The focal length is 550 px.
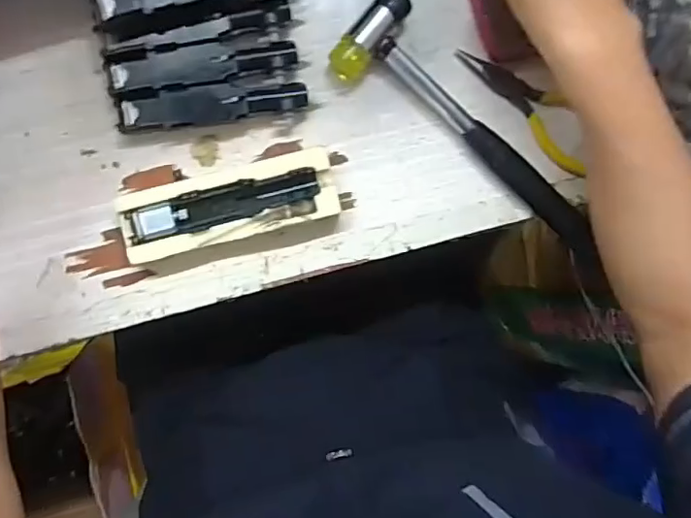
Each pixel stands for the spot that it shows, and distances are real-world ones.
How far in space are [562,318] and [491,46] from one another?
0.462 m

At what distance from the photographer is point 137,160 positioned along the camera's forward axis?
0.360m

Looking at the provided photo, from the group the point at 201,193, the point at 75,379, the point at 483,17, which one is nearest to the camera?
the point at 201,193

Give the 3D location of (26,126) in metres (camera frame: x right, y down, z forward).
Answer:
(-0.206, -0.086, 0.347)

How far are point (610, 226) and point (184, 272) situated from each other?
270 mm

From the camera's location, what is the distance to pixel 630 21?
0.301 meters

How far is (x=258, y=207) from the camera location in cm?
35.1

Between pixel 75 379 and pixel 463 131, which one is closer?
pixel 463 131

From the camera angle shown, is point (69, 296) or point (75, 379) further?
point (75, 379)

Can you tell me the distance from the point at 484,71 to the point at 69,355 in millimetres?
577

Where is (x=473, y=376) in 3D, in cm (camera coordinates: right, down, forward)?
(10.4, 9.6, 45.2)

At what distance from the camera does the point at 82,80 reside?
13.69 inches

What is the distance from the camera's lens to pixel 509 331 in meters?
0.927

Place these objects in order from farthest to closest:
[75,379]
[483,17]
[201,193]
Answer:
1. [75,379]
2. [483,17]
3. [201,193]

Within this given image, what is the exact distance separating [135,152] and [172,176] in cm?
2.9

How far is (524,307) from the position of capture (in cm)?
83.0

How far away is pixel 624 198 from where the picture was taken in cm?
32.0

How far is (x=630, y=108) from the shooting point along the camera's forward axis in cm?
30.6

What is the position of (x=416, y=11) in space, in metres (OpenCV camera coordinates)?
(0.048, -0.169, 0.376)

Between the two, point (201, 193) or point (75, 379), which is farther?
point (75, 379)

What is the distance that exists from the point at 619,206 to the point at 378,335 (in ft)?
0.773

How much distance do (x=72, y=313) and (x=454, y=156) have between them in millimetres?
280

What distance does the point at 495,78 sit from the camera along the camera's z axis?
38.3 centimetres
